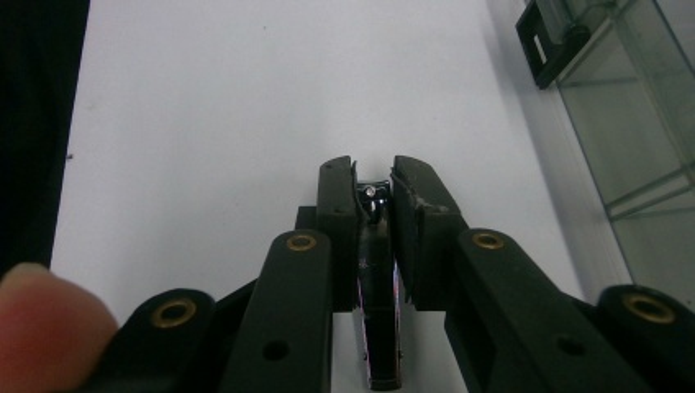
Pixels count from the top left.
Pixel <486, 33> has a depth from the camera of 13.2 cm.
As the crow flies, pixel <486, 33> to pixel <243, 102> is 9.3 cm.
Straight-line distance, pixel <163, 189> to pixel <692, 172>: 13.8 cm.
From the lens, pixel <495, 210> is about 10.9 cm away.
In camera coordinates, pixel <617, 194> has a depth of 10.0 cm.
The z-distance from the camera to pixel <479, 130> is 11.9 cm.
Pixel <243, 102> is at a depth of 12.3 cm.
